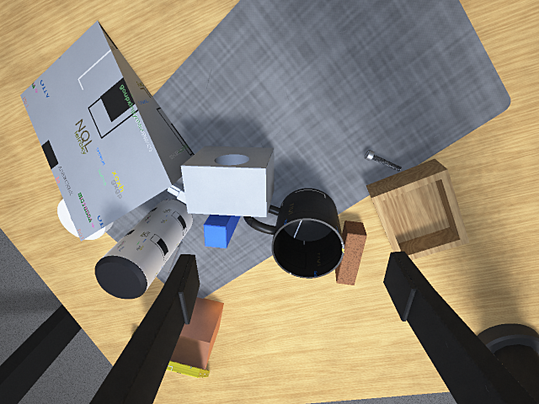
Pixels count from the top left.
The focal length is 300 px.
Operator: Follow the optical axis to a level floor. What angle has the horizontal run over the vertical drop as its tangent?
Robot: 27 degrees.
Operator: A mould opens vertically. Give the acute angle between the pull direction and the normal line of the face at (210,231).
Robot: 0 degrees.
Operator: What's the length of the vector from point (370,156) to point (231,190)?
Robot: 15.6 centimetres.
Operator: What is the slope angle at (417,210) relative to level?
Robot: 0 degrees.
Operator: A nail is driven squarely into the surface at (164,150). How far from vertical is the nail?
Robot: 90 degrees.
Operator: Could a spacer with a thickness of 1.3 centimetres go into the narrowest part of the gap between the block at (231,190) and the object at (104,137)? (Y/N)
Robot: N.
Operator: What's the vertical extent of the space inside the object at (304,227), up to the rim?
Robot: 7.0 centimetres.
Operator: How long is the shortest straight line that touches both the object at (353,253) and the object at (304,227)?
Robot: 1.0 centimetres.
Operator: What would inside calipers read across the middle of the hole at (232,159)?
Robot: 3.6 centimetres.
